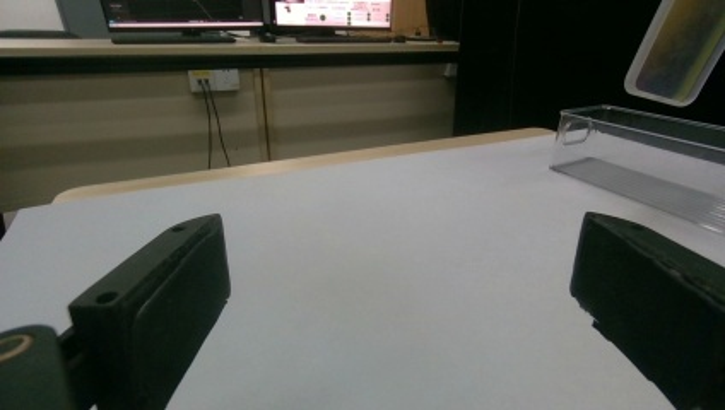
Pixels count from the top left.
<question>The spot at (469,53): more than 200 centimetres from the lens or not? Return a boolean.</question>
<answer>False</answer>
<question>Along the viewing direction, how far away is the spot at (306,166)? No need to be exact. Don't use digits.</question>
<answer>Fifty-two centimetres</answer>
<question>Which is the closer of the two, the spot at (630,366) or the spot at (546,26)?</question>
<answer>The spot at (630,366)</answer>
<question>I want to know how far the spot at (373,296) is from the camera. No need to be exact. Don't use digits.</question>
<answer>Twenty-five centimetres</answer>
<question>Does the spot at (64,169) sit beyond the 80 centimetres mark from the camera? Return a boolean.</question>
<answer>True</answer>
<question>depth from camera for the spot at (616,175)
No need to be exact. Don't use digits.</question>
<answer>Forty-one centimetres</answer>
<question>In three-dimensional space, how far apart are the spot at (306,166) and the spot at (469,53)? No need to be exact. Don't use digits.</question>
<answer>One hundred ten centimetres</answer>
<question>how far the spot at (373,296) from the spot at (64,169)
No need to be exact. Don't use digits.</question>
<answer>One hundred forty-one centimetres</answer>
